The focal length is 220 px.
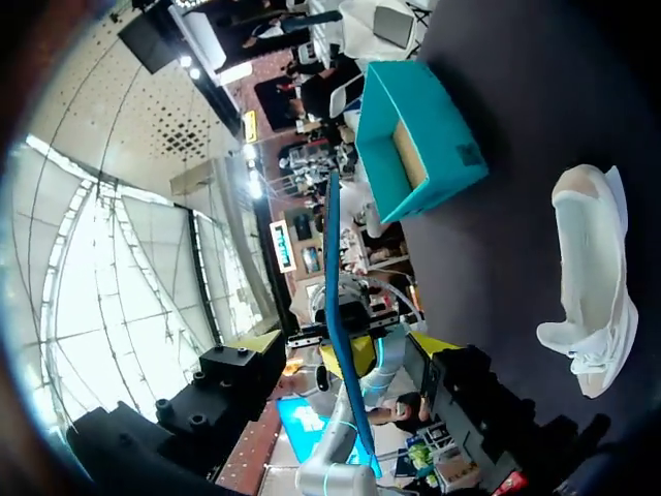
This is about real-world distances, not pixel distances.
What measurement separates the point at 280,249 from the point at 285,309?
2165 millimetres

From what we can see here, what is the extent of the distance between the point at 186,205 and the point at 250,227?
2.40m

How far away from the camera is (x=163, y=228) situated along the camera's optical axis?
411.3 centimetres

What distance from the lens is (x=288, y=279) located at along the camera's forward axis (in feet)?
24.94

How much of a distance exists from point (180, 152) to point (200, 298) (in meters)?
4.12

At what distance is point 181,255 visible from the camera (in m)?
4.61

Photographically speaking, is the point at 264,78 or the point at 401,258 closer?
the point at 401,258

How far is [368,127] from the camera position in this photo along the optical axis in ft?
1.91

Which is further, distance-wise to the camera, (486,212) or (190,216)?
(190,216)

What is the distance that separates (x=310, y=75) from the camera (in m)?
2.75

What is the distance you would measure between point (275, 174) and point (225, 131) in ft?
7.07

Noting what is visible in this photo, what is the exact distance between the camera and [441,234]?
1.910 feet

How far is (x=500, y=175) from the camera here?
0.29 meters

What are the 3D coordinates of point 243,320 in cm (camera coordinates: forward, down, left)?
(605.1, 208.1, 320.5)

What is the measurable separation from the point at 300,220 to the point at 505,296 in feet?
24.12

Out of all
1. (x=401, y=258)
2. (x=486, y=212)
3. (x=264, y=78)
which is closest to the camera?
(x=486, y=212)

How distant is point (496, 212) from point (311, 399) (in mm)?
1179

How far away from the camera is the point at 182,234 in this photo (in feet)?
15.77

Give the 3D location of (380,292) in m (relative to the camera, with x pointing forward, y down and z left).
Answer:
(2.650, 0.479, -0.432)

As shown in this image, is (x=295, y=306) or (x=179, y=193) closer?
(x=179, y=193)

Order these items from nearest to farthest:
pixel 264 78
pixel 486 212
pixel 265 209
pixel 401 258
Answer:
1. pixel 486 212
2. pixel 401 258
3. pixel 264 78
4. pixel 265 209

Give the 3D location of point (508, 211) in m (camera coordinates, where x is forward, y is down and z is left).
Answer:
(0.300, -0.076, -0.288)

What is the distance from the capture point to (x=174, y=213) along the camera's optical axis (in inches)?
180.01
